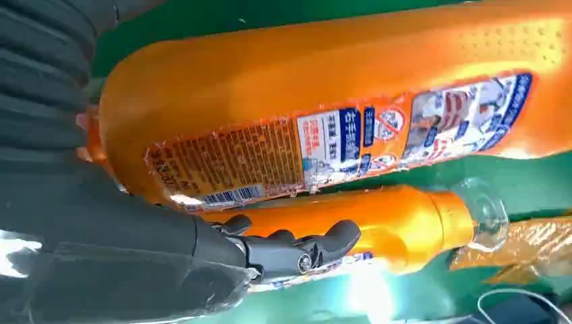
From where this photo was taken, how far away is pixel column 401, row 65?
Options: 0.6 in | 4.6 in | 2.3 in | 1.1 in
4.6 in

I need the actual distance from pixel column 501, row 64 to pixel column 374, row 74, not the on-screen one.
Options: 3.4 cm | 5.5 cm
5.5 cm

